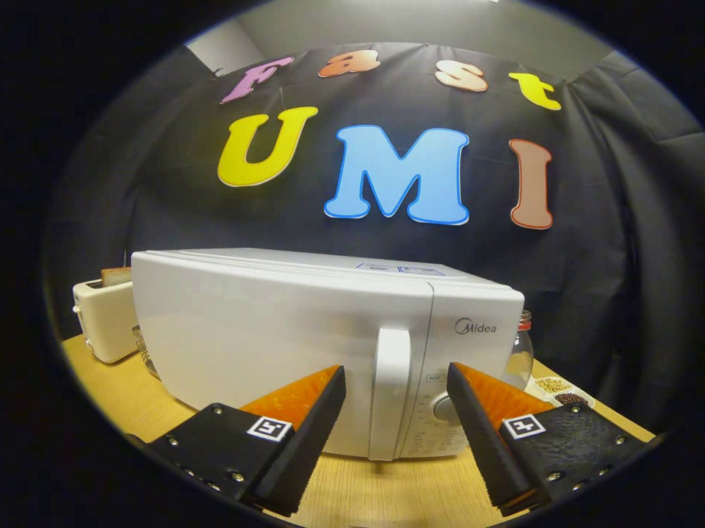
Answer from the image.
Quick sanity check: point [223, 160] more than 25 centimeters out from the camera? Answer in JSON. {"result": true}
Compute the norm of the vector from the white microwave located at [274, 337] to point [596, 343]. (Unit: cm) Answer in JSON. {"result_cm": 83.6}
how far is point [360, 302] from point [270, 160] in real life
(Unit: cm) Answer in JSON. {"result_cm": 59.2}
